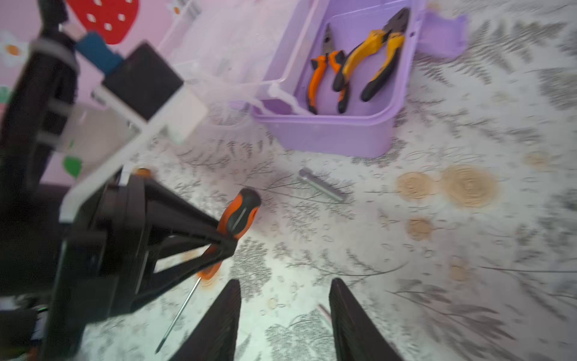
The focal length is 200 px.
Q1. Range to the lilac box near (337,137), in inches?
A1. Roughly 7.9 in from the viewpoint.

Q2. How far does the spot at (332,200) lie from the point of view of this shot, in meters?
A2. Around 0.225 m.

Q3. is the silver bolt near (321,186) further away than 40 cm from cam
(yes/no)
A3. no

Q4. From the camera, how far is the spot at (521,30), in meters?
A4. I'd estimate 0.214 m.

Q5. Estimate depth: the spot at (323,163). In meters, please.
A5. Around 0.248 m.

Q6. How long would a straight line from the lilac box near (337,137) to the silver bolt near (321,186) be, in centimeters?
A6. 5.5 cm or so.

